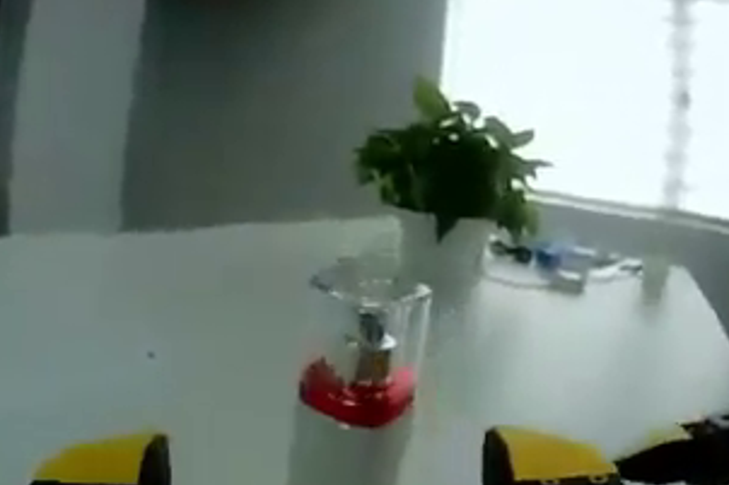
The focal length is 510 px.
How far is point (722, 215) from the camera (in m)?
1.715
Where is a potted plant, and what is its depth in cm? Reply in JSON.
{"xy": [455, 174], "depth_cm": 85.5}
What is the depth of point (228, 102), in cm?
313.2
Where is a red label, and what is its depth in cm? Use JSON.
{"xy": [358, 404], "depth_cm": 16.9}
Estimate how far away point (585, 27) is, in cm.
205.7
